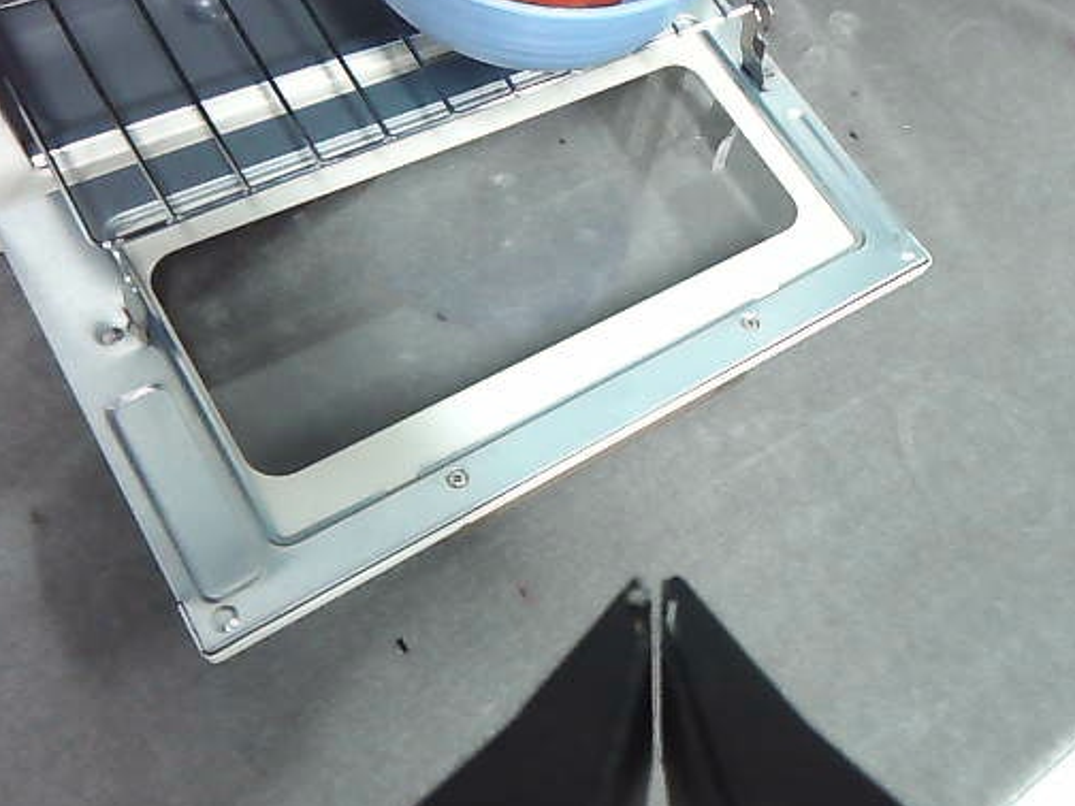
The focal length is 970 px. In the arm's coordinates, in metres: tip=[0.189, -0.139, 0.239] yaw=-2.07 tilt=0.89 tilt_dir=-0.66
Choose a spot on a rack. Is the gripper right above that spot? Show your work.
Rack: at (129, 15)
Going straight down, the gripper lands at: (537, 802)
Offset right in the image ≈ -0.165 m
Offset up in the image ≈ 0.253 m
Image right, in the arm's axes = (cos(yaw), sin(yaw)) = (cos(-2.07), sin(-2.07)) = (-0.479, -0.878)
Image up, in the arm's axes = (-sin(yaw), cos(yaw)) = (0.878, -0.479)
Move = offset right × image right + offset up × image up = -0.165 × (-0.479, -0.878) + 0.253 × (0.878, -0.479) = (0.301, 0.024) m
Target = tip + move = (0.189, -0.139) + (0.301, 0.024) = (0.490, -0.115) m
Distance to move = √(0.301² + 0.024²) = 0.302 m
Lined up (within 0.02 m)? 0.302 ≥ 0.02, so no
